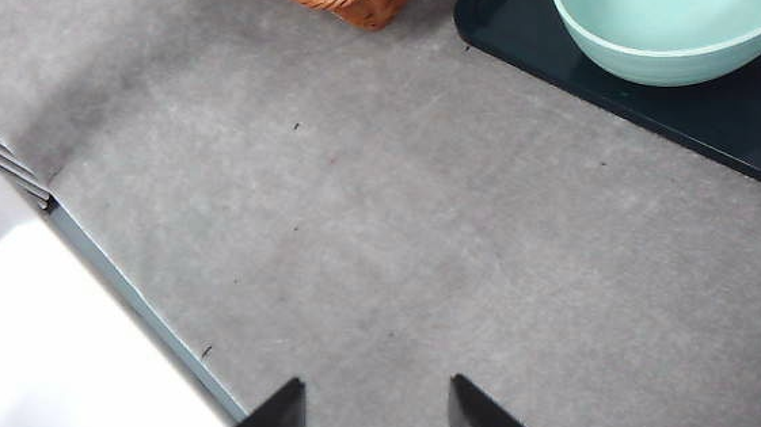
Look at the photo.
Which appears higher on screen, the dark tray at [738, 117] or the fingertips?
The dark tray at [738, 117]

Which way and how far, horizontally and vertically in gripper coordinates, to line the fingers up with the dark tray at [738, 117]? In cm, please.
Right by 18.0 cm, up by 2.4 cm

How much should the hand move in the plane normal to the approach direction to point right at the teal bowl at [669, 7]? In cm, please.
Right by 16.3 cm, up by 7.5 cm

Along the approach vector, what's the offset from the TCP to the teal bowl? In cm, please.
Around 26.2 cm

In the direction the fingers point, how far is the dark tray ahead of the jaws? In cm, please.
Around 20.3 cm

